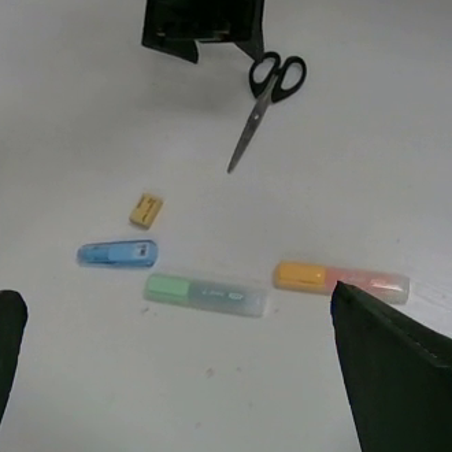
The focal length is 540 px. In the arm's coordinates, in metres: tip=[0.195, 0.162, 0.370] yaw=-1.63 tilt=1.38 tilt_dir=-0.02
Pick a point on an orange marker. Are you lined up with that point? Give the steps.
Orange marker: pixel (310, 278)
Spot straight below the gripper: (288, 447)
Error right in the picture ≈ 0.034 m
Error up in the picture ≈ 0.139 m
Picture right, in the arm's axes = (cos(yaw), sin(yaw)) = (cos(-1.63), sin(-1.63)) = (-0.059, -0.998)
Picture up, in the arm's axes = (-sin(yaw), cos(yaw)) = (0.998, -0.059)
Move = error right × picture right + error up × picture up = 0.034 × (-0.059, -0.998) + 0.139 × (0.998, -0.059) = (0.137, -0.042) m
Goal = tip + move = (0.195, 0.162) + (0.137, -0.042) = (0.332, 0.120) m
Length of the move = √(0.137² + (-0.042)²) = 0.143 m
Lined up (within 0.02 m)? 0.143 ≥ 0.02, so no
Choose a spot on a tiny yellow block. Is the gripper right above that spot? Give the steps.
Tiny yellow block: pixel (143, 217)
Spot straight below the gripper: (288, 447)
Error right in the picture ≈ -0.128 m
Error up in the picture ≈ 0.227 m
Picture right, in the arm's axes = (cos(yaw), sin(yaw)) = (cos(-1.63), sin(-1.63)) = (-0.059, -0.998)
Picture up, in the arm's axes = (-sin(yaw), cos(yaw)) = (0.998, -0.059)
Move = error right × picture right + error up × picture up = -0.128 × (-0.059, -0.998) + 0.227 × (0.998, -0.059) = (0.234, 0.114) m
Goal = tip + move = (0.195, 0.162) + (0.234, 0.114) = (0.429, 0.276) m
Length of the move = √(0.234² + 0.114²) = 0.260 m
Lined up (within 0.02 m)? 0.260 ≥ 0.02, so no
